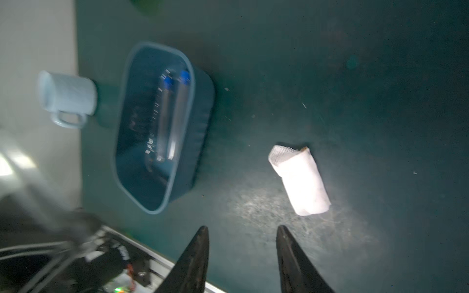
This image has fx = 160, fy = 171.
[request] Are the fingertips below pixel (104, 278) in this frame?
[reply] No.
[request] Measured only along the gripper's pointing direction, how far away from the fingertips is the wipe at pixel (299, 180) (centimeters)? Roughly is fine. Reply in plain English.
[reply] Measured along the approach axis, the fingertips are short of the wipe at pixel (299, 180) by 11 centimeters.
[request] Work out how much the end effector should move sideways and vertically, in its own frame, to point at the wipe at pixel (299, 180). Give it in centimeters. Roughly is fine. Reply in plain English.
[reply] The in-plane displacement from the gripper axis to the wipe at pixel (299, 180) amounts to 7 centimeters right and 5 centimeters down.
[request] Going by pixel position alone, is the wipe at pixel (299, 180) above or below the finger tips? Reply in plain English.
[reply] In the photo, the wipe at pixel (299, 180) is above the finger tips.
